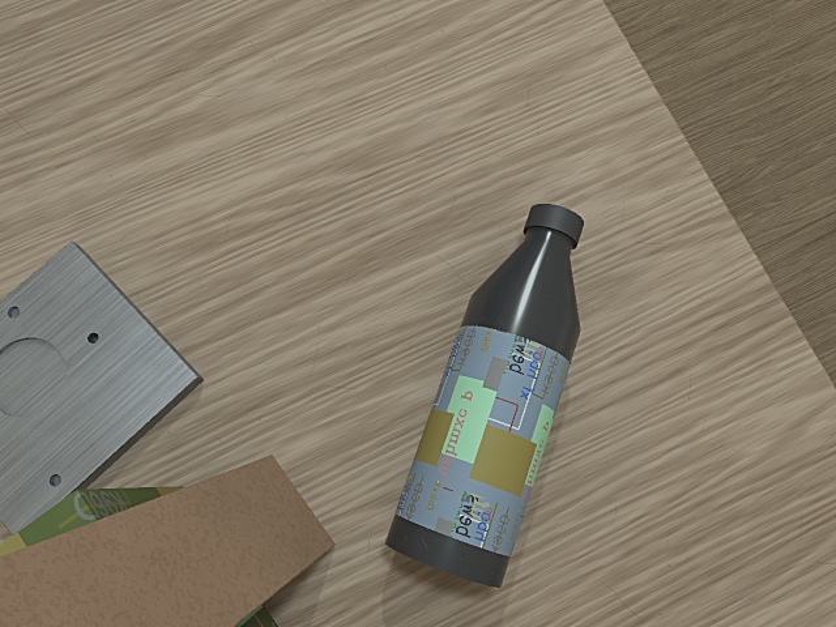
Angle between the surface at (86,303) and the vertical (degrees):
90
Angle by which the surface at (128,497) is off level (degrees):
90
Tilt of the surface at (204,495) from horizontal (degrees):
72
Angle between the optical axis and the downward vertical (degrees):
13
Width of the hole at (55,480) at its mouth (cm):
0.6
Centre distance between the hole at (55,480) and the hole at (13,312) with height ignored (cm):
9.5
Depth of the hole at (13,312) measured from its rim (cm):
0.4
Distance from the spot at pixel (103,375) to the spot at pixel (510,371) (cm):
21.8
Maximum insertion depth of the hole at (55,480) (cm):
0.5
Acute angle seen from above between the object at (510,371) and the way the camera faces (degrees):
17
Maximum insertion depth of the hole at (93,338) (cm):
1.0
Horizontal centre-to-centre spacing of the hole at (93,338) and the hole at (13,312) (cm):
4.7
